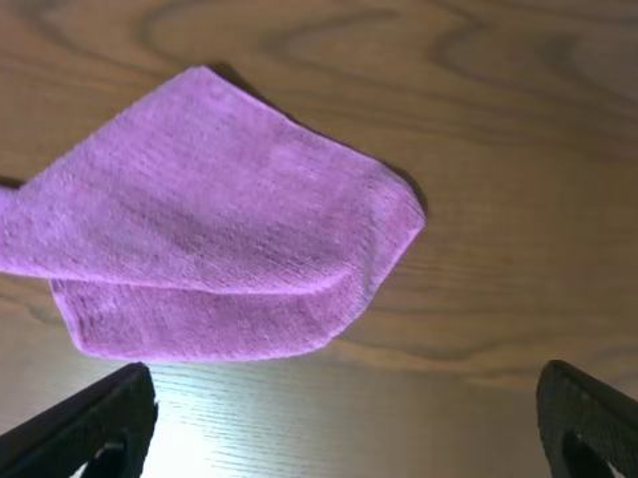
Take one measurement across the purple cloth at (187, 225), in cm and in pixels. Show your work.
True size ≈ 22.2 cm
Edges: (130, 108), (253, 359)
Apparent size = √((253 - 130)² + (359 - 108)²) = 280 px
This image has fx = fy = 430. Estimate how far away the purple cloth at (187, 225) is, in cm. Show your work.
Depth = focal length × true size / apparent size = 430 × 22.2 / 280 = 34.1 cm
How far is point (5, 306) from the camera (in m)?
0.344
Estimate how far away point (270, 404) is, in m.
0.341
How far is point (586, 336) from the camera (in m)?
0.340
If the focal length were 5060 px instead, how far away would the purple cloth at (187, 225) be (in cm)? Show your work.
Depth = focal length × true size / apparent size = 5060 × 22.2 / 280 = 401.2 cm
